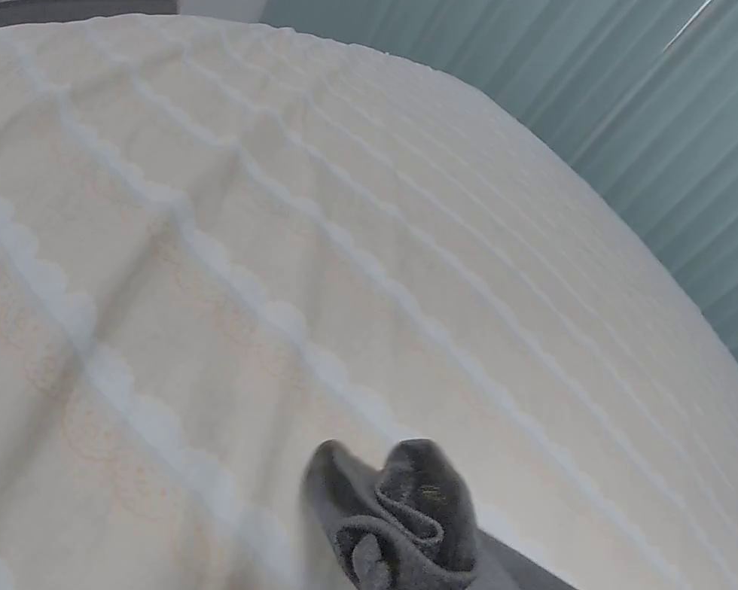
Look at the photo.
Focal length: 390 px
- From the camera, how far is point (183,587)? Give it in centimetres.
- Approximately 9.0 centimetres.
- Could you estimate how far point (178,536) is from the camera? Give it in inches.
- Depth: 4.0 inches.
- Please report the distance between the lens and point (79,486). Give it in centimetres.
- 9.7 centimetres or so.
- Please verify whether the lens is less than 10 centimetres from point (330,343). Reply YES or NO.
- NO
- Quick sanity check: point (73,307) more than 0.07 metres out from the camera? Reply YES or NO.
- YES
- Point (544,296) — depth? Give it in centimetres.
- The depth is 34.9 centimetres.
